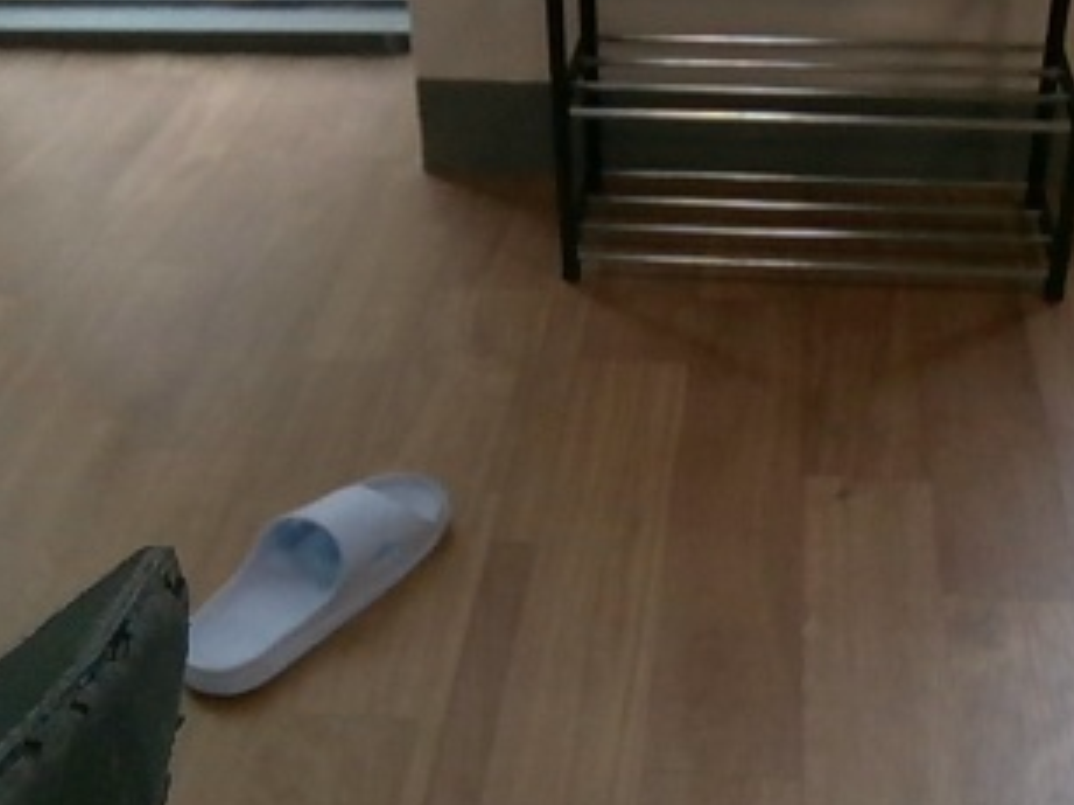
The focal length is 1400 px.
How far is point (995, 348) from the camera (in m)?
1.229
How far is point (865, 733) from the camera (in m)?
0.883
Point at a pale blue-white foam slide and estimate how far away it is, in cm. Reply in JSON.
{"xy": [320, 565], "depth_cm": 96.5}
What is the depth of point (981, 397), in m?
1.170
